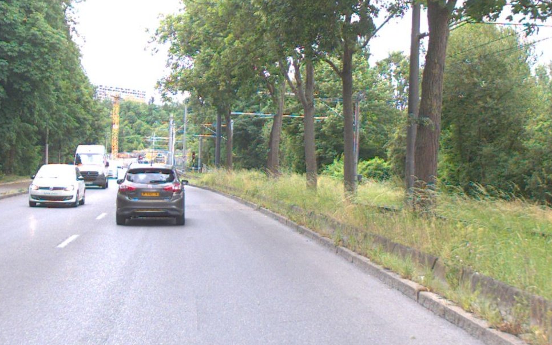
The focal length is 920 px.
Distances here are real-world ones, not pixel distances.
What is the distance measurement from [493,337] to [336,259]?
23.0ft

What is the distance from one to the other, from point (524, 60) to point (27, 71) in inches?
1067

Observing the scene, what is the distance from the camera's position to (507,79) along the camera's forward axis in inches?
1915

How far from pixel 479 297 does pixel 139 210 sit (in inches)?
562

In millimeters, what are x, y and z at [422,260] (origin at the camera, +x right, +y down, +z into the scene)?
(1960, 1122, 12497)

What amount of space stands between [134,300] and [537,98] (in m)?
43.3

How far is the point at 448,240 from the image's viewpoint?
12.6 m

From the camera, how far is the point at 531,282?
7.86 metres

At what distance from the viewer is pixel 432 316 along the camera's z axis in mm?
9727

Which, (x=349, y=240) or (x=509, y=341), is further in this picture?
(x=349, y=240)

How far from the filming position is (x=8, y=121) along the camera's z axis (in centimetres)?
4986

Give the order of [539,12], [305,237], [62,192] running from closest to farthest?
[539,12] < [305,237] < [62,192]

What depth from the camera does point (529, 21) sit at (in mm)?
14820

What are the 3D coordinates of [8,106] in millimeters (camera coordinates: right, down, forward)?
(-14647, -3472, 49989)

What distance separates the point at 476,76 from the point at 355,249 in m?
35.2

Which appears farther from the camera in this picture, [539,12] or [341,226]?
[341,226]

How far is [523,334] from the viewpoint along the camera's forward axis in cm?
791

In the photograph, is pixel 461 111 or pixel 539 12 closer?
pixel 539 12

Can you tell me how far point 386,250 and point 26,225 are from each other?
35.9 ft

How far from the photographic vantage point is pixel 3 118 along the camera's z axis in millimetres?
49680

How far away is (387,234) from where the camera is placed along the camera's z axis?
52.0ft

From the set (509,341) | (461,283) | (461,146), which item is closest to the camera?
(509,341)

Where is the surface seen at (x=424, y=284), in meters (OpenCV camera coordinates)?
(1.71, 1.23, 10.82)
